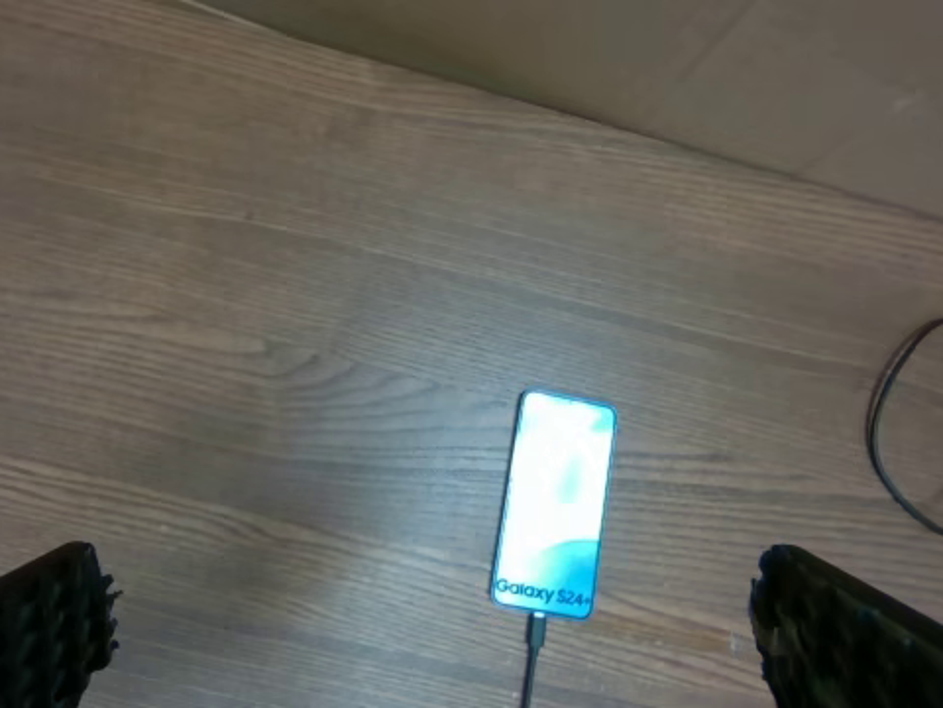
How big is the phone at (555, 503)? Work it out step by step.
Real span ~ 15.8 cm
Opposite edges: (539, 611), (572, 397)
Apparent span = sqrt((572 - 539)**2 + (611 - 397)**2) = 217 px
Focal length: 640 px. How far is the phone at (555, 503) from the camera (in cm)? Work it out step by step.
Distance = focal length * real span / apparent span = 640 * 15.8 / 217 = 46.6 cm
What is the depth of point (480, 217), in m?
0.518
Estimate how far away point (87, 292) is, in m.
0.468
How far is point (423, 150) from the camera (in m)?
0.524
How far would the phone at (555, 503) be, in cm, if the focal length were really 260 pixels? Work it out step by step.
Distance = focal length * real span / apparent span = 260 * 15.8 / 217 = 18.9 cm
